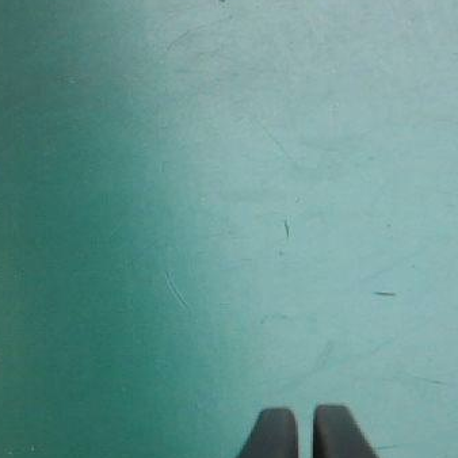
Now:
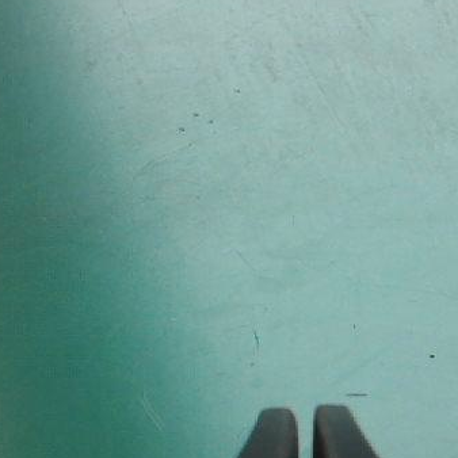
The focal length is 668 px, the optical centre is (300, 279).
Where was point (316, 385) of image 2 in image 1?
[345, 280]
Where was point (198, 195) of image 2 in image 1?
[235, 73]
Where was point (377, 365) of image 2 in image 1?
[409, 266]
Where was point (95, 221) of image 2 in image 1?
[125, 89]
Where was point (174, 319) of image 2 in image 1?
[203, 199]
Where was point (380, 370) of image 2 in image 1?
[412, 272]
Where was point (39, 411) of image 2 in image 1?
[61, 277]
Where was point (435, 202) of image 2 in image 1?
out of view
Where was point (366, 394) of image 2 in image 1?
[395, 294]
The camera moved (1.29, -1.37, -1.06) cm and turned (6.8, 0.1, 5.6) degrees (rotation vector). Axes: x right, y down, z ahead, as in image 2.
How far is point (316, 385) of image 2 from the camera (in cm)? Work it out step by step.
Match in image 1: (345, 280)
Lens distortion: small
Corrected for the turn = (345, 280) rotated by (-6.8, -0.1, -5.6) degrees = (348, 355)
Parallax in x = 348 − 316 = 32 px
Pixels from centre = 348 − 300 = 48 px
Depth = (focal length × move right − pixels from centre × move ahead) ÷ parallax = (668 × 1.29 − 48 × (-1.06)) ÷ 32 = (861.72 − (-50.88)) ÷ 32 = 912.6 ÷ 32 = 28.5 cm
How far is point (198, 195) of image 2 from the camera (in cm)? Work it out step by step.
Match in image 1: (235, 73)
Lens distortion: small
Corrected for the turn = (235, 73) rotated by (-6.8, -0.1, -5.6) degrees = (220, 164)
Parallax in y = 164 − 195 = -31 px
Pixels from centre = 164 − 279 = -115 px
Depth = (focal length × move down − pixels from centre × move ahead) ÷ parallax = (668 × (-1.37) − (-115) × (-1.06)) ÷ (-31) = (-915.16 − 121.9) ÷ (-31) = -1037.06 ÷ (-31) = 33.5 cm
